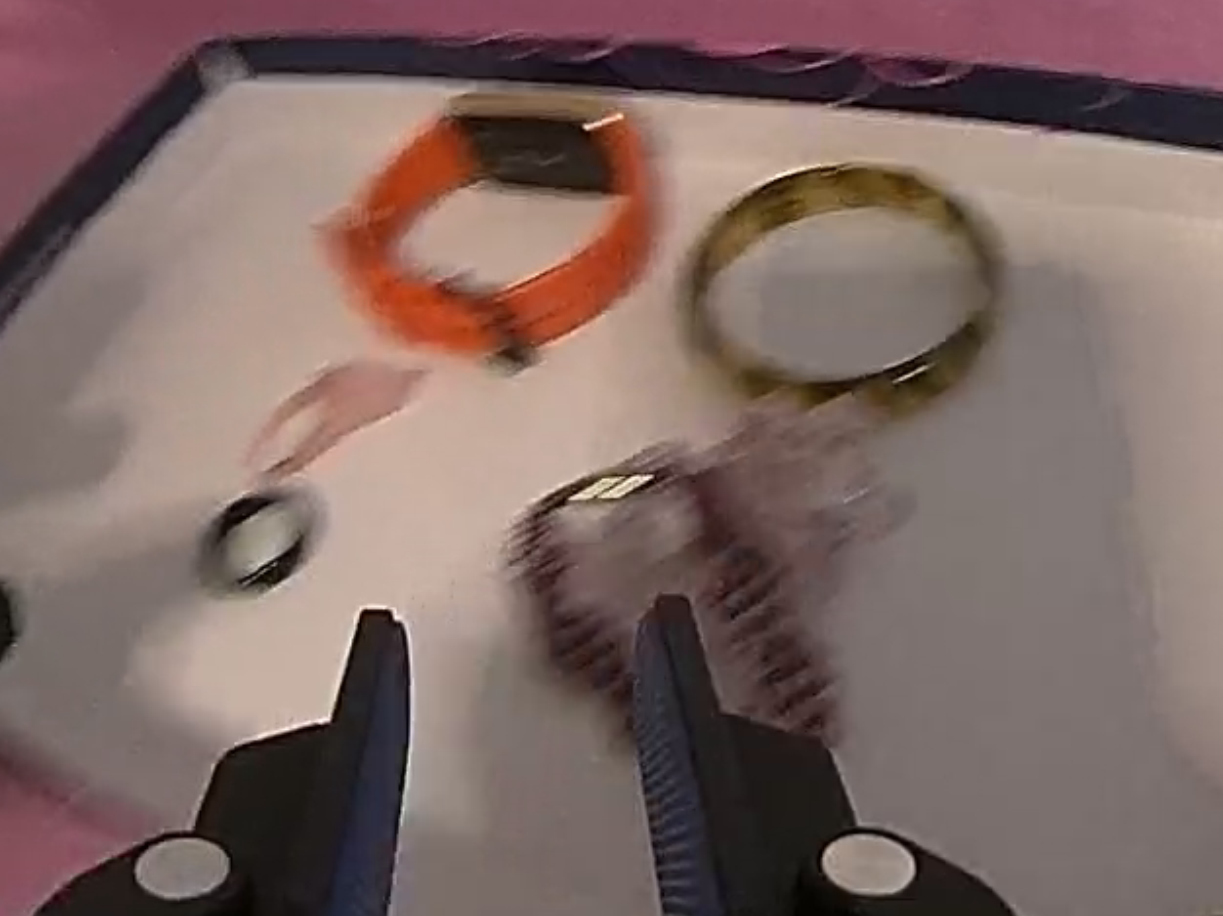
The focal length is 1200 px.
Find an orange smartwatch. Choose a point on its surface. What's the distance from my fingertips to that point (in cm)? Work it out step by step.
Where the fingertips would meet: at (526, 678), depth ≈ 12.9 cm
Orange smartwatch: at (491, 139), depth ≈ 26.6 cm
Forward = object depth - fingertip depth = 26.6 - 12.9 = 13.7 cm
Right of the fingertips ≈ -0.7 cm
Down from the fingertips ≈ -8.3 cm
Total distance = √(forward² + right² + down²) = √(13.7² + (-0.7)² + (-8.3)²) = 16.0 cm
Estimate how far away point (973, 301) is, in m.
0.210
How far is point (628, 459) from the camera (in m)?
0.208
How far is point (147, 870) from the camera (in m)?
0.075
